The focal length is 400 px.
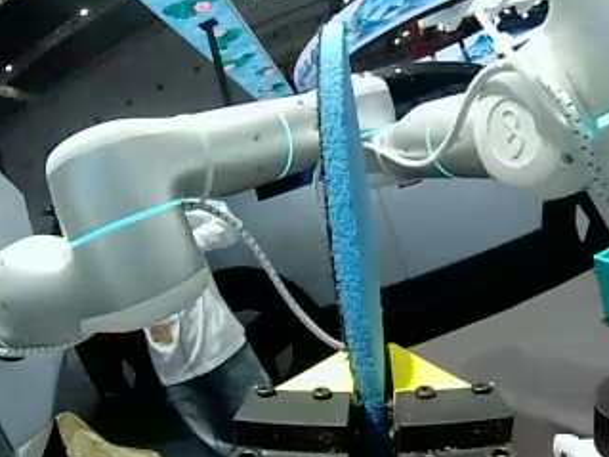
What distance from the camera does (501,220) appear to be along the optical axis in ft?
8.087

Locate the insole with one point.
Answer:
(352, 239)

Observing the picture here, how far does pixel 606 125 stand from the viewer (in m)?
0.139

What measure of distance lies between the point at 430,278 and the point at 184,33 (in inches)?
236.55

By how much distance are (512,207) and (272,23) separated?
561.5 centimetres

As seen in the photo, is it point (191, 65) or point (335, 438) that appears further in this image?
point (191, 65)

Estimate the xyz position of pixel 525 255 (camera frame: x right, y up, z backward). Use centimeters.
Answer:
(150.2, -20.3, -247.7)

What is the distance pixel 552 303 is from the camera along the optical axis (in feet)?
2.666

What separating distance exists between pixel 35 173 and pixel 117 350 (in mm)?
4398

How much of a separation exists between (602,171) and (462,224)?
2.505m

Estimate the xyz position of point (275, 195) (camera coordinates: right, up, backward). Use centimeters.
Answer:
(-19.1, 21.3, -266.8)

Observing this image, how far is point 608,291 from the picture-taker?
588 mm

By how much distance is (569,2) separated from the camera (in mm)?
136

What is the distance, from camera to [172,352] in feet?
4.481

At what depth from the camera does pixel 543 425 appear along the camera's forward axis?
46.7 centimetres

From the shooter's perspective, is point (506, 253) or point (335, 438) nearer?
point (335, 438)

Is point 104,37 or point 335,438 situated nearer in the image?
point 335,438

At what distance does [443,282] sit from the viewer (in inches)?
101.79
